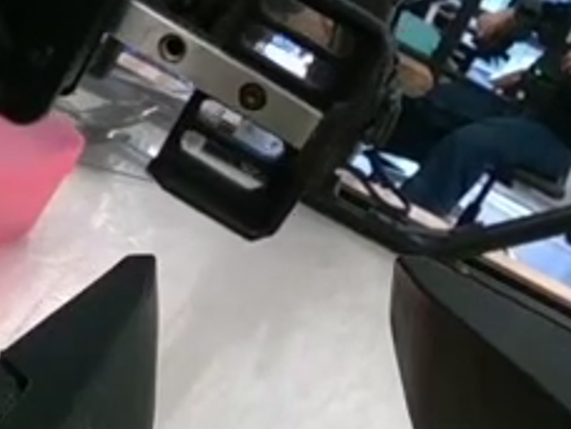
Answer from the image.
1. Tell me: pixel (x=276, y=239) or pixel (x=229, y=43), which is nearer the camera?
pixel (x=229, y=43)
2. Tell me: pixel (x=121, y=99) or pixel (x=231, y=68), which is nearer the camera?
pixel (x=231, y=68)
3. Tell me: pixel (x=361, y=314) or pixel (x=181, y=357), which is nearer the camera?
pixel (x=181, y=357)
4. What's the distance between pixel (x=231, y=68) and pixel (x=181, y=357)? Report lengths in millimeters.
~324 millimeters
